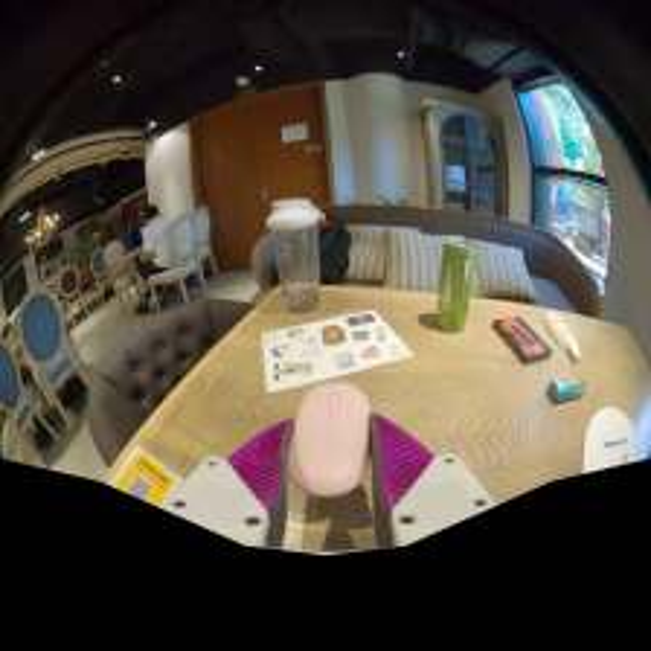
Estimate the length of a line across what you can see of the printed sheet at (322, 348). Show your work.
Real size ~ 21.4 cm
Edges: (265, 363), (392, 331)
Apparent size = sqrt((392 - 265)**2 + (363 - 331)**2) = 131 px
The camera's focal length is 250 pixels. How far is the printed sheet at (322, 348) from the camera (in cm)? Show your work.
Depth = focal length * real size / apparent size = 250 * 21.4 / 131 = 40.8 cm
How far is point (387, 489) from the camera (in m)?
0.08
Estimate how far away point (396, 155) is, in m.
2.21
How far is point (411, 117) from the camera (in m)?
1.93
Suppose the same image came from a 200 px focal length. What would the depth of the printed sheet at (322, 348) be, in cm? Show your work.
Depth = focal length * real size / apparent size = 200 * 21.4 / 131 = 32.7 cm
